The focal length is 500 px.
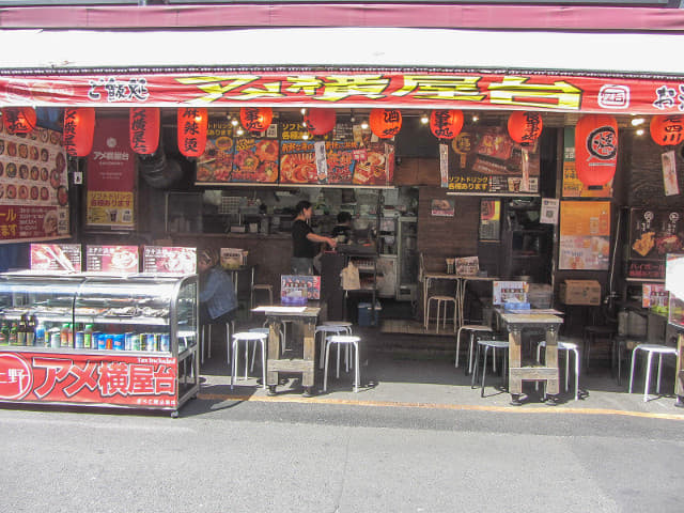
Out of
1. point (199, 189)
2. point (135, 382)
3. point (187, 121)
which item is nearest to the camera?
point (135, 382)

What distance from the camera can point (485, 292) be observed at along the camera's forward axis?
30.7 ft

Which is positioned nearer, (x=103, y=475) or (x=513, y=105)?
(x=103, y=475)

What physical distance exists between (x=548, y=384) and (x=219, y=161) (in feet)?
20.4

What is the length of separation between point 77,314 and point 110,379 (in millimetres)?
923

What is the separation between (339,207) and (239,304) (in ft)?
10.5

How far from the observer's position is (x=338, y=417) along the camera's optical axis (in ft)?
18.5

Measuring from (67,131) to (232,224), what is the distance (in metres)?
3.98

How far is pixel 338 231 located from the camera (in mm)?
10414

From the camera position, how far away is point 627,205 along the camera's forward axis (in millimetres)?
8523

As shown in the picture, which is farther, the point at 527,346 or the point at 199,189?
the point at 199,189

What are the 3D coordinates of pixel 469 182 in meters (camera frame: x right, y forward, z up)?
(2.14, 8.31, 1.24)

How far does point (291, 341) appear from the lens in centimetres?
828

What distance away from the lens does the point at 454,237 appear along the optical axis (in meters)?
9.41

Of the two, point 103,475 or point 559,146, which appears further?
point 559,146

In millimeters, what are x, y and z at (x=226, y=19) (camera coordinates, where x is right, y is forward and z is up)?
(-1810, 7762, 3696)

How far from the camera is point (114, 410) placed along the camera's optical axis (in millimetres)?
5711

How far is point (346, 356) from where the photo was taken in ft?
23.9

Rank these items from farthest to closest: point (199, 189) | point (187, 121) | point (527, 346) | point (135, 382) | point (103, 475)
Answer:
1. point (199, 189)
2. point (527, 346)
3. point (187, 121)
4. point (135, 382)
5. point (103, 475)

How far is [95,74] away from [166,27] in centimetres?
204

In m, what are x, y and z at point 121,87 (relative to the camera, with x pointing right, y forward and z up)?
(-2.78, 6.27, 2.14)

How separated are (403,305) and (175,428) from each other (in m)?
6.52

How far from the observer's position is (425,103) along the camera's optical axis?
19.6ft
